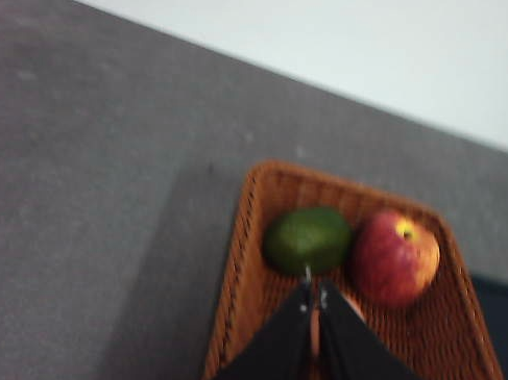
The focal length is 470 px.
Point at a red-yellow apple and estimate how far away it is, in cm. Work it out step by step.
Pixel: (394, 260)
Edge pixels: (371, 300), (414, 222)
Span in the image = sqrt((414 - 371)^2 + (300 - 222)^2) = 89 px
Physical span: about 7.5 cm
Distance = focal length * physical span / span in the image = 470 * 7.5 / 89 = 39.6 cm
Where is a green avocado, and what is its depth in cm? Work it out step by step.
Pixel: (309, 236)
Edge pixels: (263, 243), (350, 238)
Span in the image = sqrt((350 - 263)^2 + (243 - 238)^2) = 87 px
Physical span: about 7.3 cm
Distance = focal length * physical span / span in the image = 470 * 7.3 / 87 = 39.4 cm
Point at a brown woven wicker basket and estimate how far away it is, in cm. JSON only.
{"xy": [438, 335], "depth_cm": 37.4}
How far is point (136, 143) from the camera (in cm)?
47.6
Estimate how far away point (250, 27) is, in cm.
68.0
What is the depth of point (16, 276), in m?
0.33
